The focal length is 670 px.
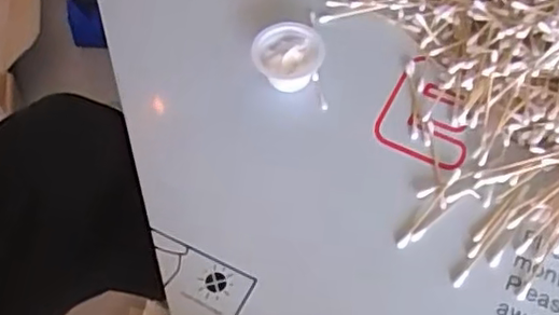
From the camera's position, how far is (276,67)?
504mm

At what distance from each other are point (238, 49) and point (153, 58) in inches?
2.82

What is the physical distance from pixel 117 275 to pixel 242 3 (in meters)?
0.258

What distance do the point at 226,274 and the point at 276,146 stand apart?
0.379 feet

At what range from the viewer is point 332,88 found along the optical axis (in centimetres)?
51.7

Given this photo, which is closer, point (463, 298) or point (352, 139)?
point (463, 298)

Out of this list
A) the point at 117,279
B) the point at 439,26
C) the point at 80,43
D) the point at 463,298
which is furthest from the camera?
the point at 80,43

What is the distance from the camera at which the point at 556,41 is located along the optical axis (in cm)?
46.6

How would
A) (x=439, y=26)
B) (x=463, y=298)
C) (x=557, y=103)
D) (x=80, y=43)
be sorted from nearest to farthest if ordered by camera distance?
(x=463, y=298)
(x=557, y=103)
(x=439, y=26)
(x=80, y=43)

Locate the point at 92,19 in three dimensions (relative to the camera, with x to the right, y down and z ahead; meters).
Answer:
(-0.299, -0.219, 1.076)

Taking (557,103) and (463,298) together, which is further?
(557,103)

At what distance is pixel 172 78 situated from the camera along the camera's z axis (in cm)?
54.2

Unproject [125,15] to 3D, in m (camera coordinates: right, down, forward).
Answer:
(-0.130, -0.120, 0.568)

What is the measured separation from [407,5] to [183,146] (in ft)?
0.702

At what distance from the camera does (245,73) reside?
531 mm

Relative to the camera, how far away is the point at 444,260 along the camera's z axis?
1.454ft

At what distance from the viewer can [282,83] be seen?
19.98 inches

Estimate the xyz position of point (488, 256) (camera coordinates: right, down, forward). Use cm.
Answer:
(14.0, 6.6, 44.5)

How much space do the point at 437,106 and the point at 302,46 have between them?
0.368 ft

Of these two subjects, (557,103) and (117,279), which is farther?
(117,279)

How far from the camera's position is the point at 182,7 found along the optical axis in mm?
567

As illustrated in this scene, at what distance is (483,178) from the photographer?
0.469 m

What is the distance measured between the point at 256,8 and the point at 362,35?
0.091 m
